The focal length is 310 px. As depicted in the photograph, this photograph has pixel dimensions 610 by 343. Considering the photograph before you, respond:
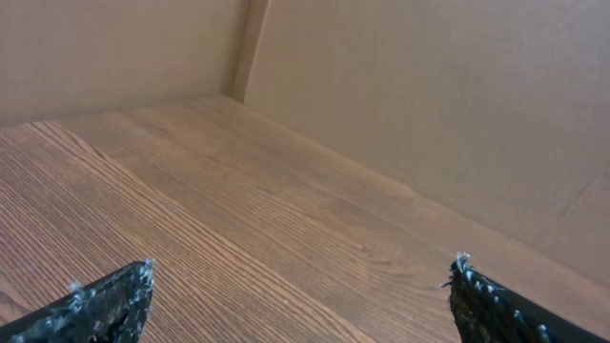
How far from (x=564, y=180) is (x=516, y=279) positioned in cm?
19.1

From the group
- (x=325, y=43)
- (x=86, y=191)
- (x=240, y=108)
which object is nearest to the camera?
(x=86, y=191)

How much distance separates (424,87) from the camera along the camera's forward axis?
552 mm

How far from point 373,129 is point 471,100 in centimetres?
17.9

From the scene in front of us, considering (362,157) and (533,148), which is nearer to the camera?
(533,148)

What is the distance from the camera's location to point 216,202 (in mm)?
402

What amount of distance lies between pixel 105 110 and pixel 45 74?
0.340 ft

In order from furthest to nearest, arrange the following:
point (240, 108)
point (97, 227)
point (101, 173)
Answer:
point (240, 108) → point (101, 173) → point (97, 227)

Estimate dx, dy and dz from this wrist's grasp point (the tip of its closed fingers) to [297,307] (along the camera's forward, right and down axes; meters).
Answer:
(0.204, -0.007, 0.097)

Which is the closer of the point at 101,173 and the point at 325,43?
the point at 101,173

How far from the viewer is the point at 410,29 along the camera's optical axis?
536 millimetres

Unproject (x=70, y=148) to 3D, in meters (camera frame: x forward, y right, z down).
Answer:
(0.411, -0.316, -0.032)

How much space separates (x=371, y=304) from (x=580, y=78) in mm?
454

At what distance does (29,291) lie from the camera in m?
0.241

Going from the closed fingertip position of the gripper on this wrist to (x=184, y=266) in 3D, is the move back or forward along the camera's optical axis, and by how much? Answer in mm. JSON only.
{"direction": "forward", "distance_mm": 207}

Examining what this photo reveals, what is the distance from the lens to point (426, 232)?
1.592ft

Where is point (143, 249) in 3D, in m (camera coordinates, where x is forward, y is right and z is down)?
(0.306, -0.161, 0.077)

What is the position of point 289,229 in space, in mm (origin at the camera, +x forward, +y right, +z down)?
(398, -21, 73)

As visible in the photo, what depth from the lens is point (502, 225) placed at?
0.557 meters

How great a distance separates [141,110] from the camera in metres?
0.568

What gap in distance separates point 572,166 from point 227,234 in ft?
1.758

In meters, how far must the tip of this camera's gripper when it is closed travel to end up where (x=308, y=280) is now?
0.251

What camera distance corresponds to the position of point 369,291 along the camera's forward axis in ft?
1.131

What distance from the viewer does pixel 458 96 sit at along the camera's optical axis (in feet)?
1.744

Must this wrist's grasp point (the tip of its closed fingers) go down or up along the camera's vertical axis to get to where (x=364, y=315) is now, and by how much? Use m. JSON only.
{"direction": "down", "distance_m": 0.112}

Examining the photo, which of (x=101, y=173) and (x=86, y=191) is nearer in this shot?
(x=86, y=191)

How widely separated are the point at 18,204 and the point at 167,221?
0.141 metres
